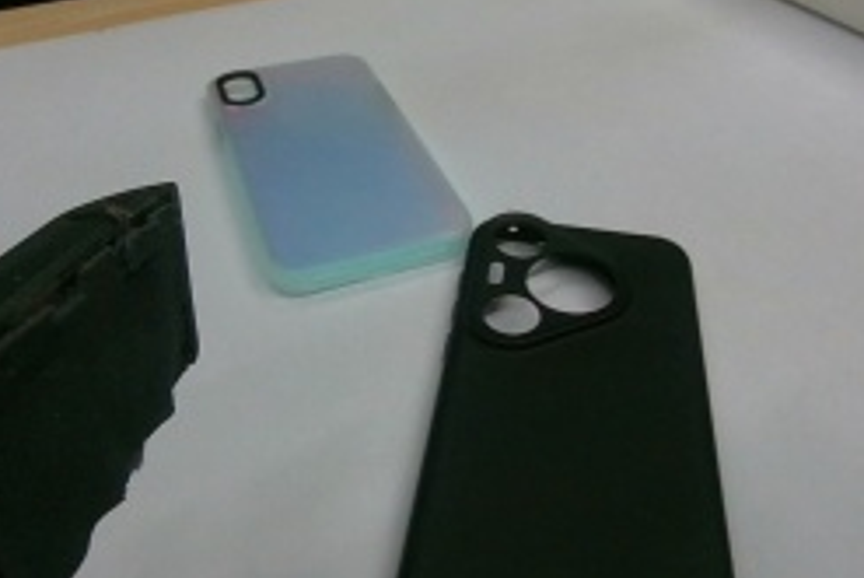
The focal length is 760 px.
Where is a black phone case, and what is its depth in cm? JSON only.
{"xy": [575, 436], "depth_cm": 20.1}
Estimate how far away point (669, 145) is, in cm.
33.9
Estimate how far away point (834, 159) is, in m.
0.338
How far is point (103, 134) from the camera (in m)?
0.317
